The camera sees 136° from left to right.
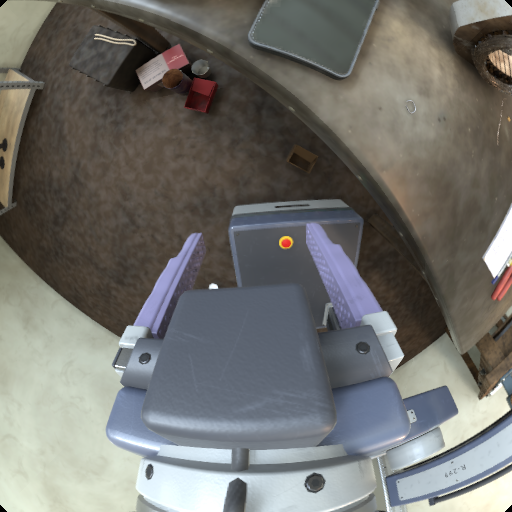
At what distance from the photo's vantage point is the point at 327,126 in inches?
5.29

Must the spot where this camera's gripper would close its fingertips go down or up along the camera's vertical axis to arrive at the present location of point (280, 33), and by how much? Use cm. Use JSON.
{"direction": "up", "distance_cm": 13.5}

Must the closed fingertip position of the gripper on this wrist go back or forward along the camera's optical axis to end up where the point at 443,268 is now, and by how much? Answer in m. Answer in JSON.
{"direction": "forward", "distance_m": 0.032}

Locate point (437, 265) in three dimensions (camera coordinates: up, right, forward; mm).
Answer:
(-12, 222, 197)

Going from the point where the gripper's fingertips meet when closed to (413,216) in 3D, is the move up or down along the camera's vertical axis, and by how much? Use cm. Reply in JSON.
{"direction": "up", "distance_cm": 2.4}

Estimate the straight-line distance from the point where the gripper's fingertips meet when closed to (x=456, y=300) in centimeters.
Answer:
34.1

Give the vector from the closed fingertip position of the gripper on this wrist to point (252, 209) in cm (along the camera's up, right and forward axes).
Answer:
(16.8, -1.3, 66.2)

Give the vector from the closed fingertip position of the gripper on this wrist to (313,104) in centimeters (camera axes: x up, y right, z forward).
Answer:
(9.4, 4.2, -4.4)

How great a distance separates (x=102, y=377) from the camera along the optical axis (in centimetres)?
111.8

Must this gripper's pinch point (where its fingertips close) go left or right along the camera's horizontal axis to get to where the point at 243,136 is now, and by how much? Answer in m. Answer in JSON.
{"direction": "left", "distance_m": 0.049}

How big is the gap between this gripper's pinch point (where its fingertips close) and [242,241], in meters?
0.564

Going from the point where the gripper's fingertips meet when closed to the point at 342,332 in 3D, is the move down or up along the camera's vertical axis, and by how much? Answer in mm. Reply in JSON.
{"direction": "down", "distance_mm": 39}

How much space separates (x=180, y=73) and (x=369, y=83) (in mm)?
796

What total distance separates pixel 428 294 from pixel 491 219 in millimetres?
1503

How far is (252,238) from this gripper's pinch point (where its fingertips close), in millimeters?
558

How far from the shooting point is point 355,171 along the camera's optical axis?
6.88 inches

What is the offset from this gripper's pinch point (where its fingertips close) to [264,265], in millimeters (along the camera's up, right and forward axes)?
(-49, 32, 612)

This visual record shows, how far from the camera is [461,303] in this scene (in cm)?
23.9

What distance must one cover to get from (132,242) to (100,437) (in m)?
1.340

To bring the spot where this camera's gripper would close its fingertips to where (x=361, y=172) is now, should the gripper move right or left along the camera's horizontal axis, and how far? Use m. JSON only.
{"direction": "right", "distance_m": 0.091}
